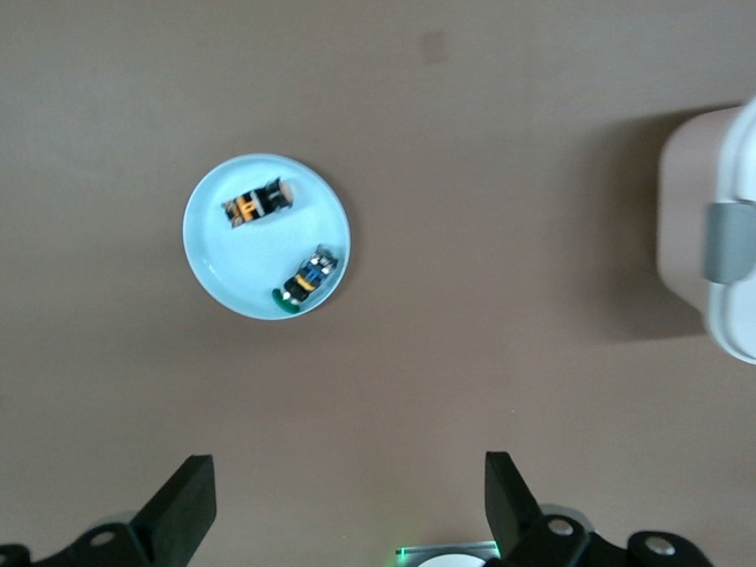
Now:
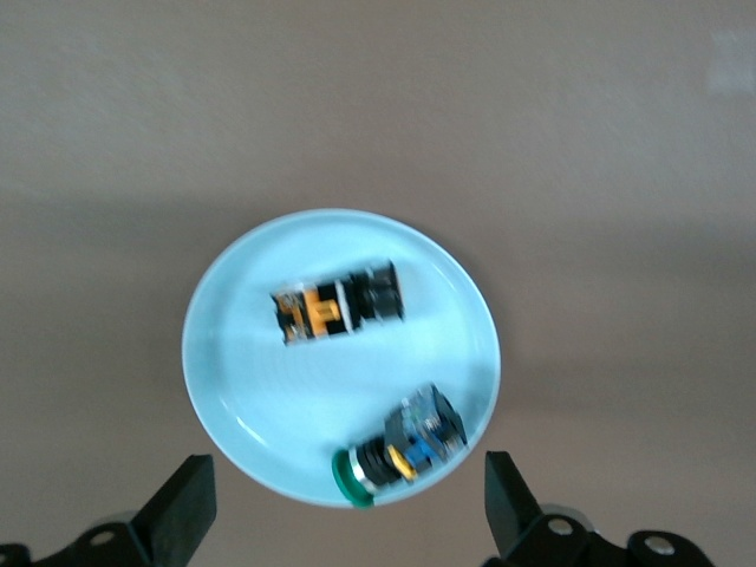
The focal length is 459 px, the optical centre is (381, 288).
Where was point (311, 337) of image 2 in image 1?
[244, 222]
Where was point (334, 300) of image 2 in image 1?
[252, 200]
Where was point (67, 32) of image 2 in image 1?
[97, 86]
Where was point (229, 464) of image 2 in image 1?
[221, 311]
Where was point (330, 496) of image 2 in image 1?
[274, 315]
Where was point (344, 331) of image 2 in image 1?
[260, 216]
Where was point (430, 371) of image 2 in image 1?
[317, 238]
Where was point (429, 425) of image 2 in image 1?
[315, 261]
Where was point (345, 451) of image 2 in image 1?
[278, 288]
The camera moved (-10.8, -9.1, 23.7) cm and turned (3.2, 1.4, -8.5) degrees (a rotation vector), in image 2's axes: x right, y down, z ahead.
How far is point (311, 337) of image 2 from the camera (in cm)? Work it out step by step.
Same point in image 1: (244, 222)
Lens distortion: small
Corrected for the turn = (244, 222) rotated by (-3.2, -1.4, 8.5) degrees = (242, 227)
Disparity in y = 227 - 337 = -110 px
Pixels from centre = 227 - 288 = -61 px
Depth = (focal length * move down - pixels from centre * move ahead) / disparity = (459 * (-9.1) - (-61) * 23.7) / (-110) = (-4176.9 - (-1445.7)) / (-110) = -2731.2 / (-110) = 24.8 cm
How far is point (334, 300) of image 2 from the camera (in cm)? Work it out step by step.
Same point in image 1: (252, 200)
Lens distortion: small
Corrected for the turn = (252, 200) rotated by (-3.2, -1.4, 8.5) degrees = (254, 207)
Disparity in y = 207 - 300 = -93 px
Pixels from centre = 207 - 288 = -81 px
Depth = (focal length * move down - pixels from centre * move ahead) / disparity = (459 * (-9.1) - (-81) * 23.7) / (-93) = (-4176.9 - (-1919.7)) / (-93) = -2257.2 / (-93) = 24.3 cm
